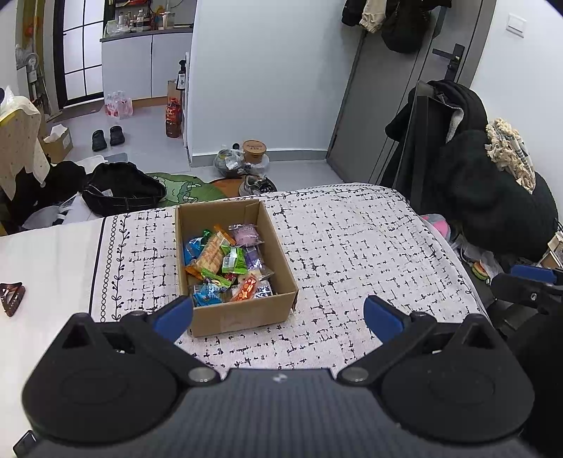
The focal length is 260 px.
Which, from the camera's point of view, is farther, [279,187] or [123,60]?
[123,60]

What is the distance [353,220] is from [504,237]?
42.0cm

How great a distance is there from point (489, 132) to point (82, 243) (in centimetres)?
105.4

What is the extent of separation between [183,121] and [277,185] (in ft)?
2.527

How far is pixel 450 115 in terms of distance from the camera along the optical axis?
0.589 meters

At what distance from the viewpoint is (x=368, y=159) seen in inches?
54.98

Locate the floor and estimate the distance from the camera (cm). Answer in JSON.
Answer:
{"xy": [149, 144], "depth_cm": 156.9}

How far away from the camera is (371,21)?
0.869 m

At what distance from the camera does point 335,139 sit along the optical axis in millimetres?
1655

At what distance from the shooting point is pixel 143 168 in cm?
138.6

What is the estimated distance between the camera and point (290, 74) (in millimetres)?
1271

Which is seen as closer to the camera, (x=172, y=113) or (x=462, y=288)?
(x=462, y=288)

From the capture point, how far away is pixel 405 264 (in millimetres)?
521

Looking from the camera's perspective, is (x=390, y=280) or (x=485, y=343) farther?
(x=390, y=280)

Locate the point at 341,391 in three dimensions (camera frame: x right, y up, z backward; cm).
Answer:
(1.5, -3.7, -5.3)

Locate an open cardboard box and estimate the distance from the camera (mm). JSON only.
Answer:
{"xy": [243, 317], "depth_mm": 347}

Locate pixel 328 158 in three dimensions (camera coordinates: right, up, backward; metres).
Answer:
(0.344, 0.540, -1.759)

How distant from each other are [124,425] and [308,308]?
41.2cm

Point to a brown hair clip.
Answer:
(11, 294)

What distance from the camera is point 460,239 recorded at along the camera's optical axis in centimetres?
63.1

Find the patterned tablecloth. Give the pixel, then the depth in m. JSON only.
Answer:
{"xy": [352, 254], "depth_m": 0.533}
